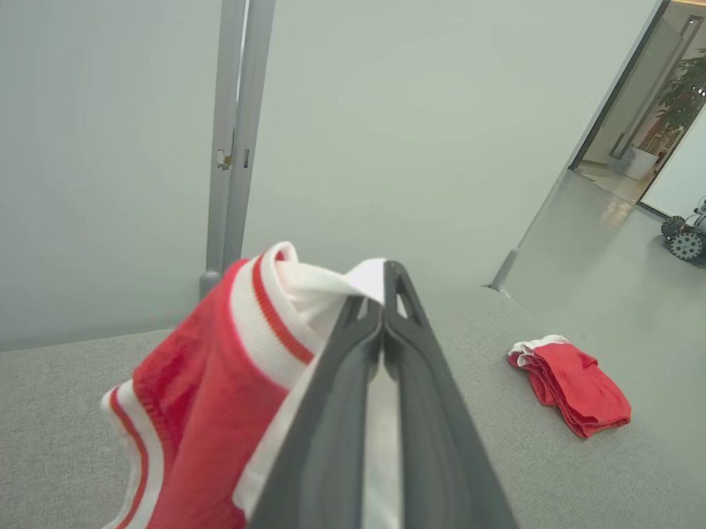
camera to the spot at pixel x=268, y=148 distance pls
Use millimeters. 665
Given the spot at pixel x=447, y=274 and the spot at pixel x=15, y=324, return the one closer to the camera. spot at pixel x=15, y=324
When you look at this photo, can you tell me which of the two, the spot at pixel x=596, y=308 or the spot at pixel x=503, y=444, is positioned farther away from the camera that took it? spot at pixel x=596, y=308
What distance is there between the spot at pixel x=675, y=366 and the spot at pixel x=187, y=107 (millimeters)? 1916
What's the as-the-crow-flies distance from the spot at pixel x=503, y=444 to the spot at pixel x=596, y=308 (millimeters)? 1530
